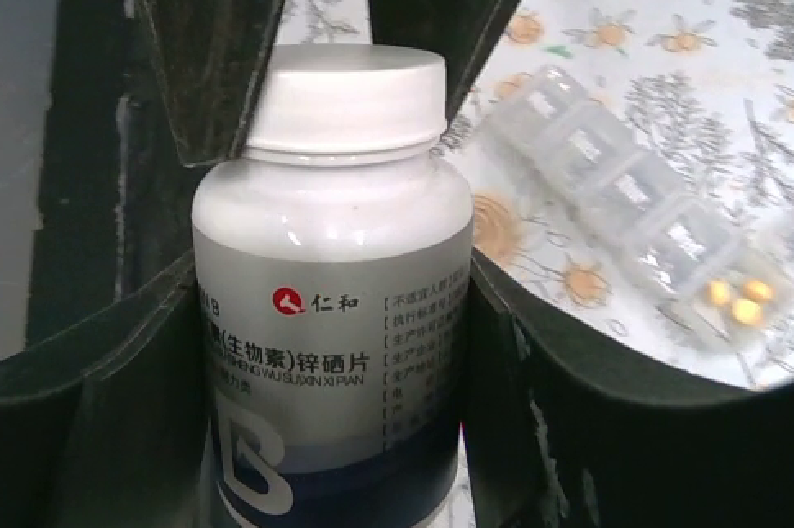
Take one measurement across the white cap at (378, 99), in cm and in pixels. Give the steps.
Physical size ≈ 3.0 cm
Edge pixels: (261, 99), (444, 99)
Size in pixels = 444 - 261 = 183 px
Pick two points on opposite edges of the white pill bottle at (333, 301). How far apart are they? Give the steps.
Physical size ≈ 4.5 cm
Edge pixels: (202, 301), (464, 301)
Size in pixels = 464 - 202 = 262 px
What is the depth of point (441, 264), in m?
0.103
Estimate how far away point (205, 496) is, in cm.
29.0
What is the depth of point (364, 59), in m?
0.104
